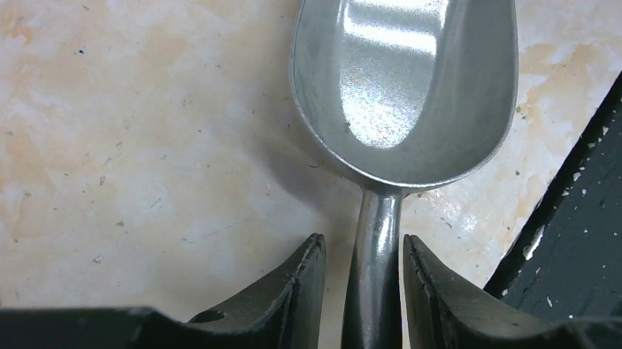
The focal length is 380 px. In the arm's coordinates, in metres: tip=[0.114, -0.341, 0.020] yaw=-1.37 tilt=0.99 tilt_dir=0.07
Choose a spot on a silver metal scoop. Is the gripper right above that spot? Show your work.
Silver metal scoop: pixel (403, 62)
Going straight down, the gripper lands at: (363, 244)
Offset right in the picture ≈ 0.016 m
Offset up in the picture ≈ 0.075 m
Picture right, in the arm's axes = (cos(yaw), sin(yaw)) = (cos(-1.37), sin(-1.37)) = (0.199, -0.980)
Picture up, in the arm's axes = (-sin(yaw), cos(yaw)) = (0.980, 0.199)
Move = offset right × picture right + offset up × picture up = 0.016 × (0.199, -0.980) + 0.075 × (0.980, 0.199) = (0.077, -0.001) m
Goal = tip + move = (0.114, -0.341) + (0.077, -0.001) = (0.191, -0.342) m
Length of the move = √(0.077² + (-0.001)²) = 0.077 m
Lined up (within 0.02 m)? 0.077 ≥ 0.02, so no
